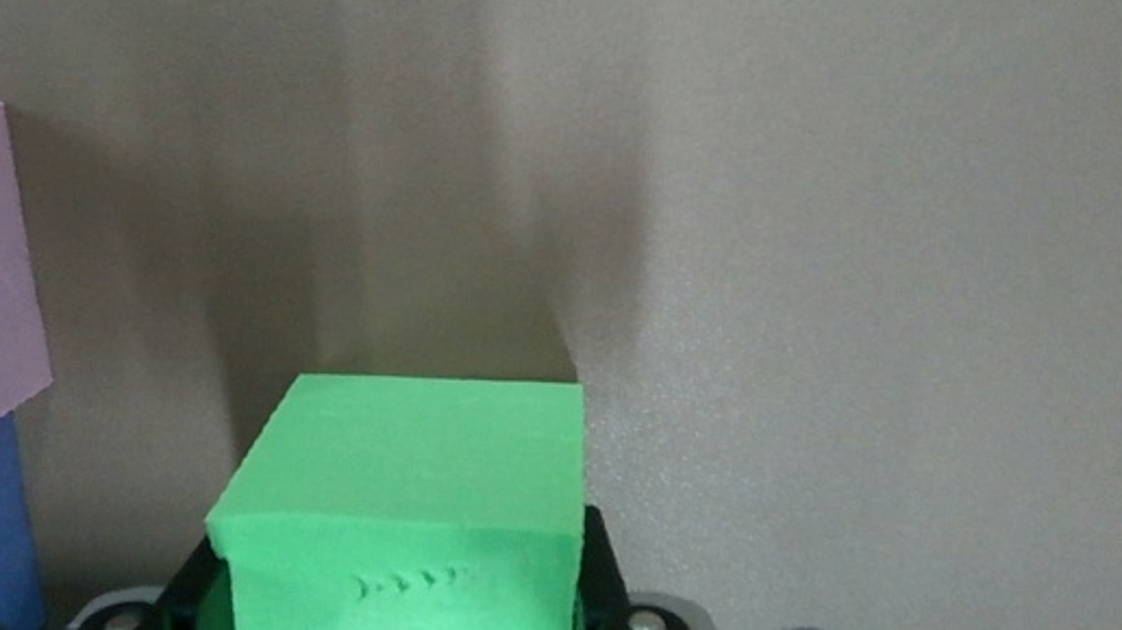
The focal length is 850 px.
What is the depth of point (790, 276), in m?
0.176
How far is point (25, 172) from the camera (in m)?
0.177
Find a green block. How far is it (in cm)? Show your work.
Location: (396, 526)
Opposite edges: (231, 573), (577, 573)
Size in pixels = 577 - 231 = 346 px
Real size: about 5.3 cm
Distance from the camera = focal length * real size / size in pixels = 850 * 5.3 / 346 = 13.0 cm
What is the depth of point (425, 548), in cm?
12.7
